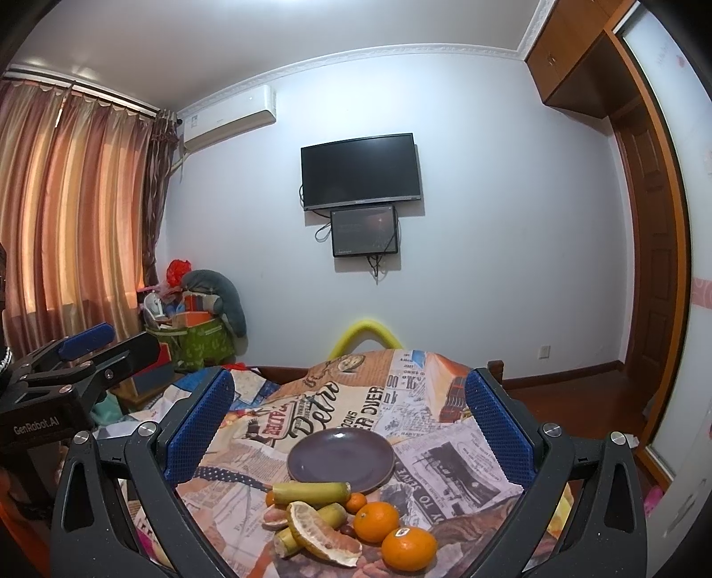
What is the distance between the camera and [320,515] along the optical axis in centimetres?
28.3

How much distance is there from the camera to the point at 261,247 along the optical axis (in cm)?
182.7

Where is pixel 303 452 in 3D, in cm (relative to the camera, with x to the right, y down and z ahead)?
(-8.6, 30.5, 46.5)

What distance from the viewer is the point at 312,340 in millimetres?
1837

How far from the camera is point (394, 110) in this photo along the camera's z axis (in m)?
1.51

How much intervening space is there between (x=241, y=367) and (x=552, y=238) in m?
2.00

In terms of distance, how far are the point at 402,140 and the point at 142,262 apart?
82.60 inches

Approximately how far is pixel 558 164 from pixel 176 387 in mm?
2578

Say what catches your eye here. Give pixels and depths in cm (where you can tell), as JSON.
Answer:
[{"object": "empty dark purple plate", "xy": [341, 458], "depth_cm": 45.5}, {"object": "pomelo wedge", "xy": [321, 534]}, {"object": "sticker", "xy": [402, 532]}]

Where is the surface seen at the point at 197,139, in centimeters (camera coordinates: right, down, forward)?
(-121.6, -126.2, 172.9)

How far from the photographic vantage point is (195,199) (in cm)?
190.2

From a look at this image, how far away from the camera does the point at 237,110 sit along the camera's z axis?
1.58 m

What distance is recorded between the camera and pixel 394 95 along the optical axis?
149.6 cm

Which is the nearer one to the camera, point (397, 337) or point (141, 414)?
point (141, 414)

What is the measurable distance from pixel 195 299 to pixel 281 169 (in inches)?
42.41

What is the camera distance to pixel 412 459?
0.43 meters

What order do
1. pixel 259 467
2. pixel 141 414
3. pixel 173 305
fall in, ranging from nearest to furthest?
pixel 259 467 → pixel 141 414 → pixel 173 305

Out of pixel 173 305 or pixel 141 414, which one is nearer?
pixel 141 414
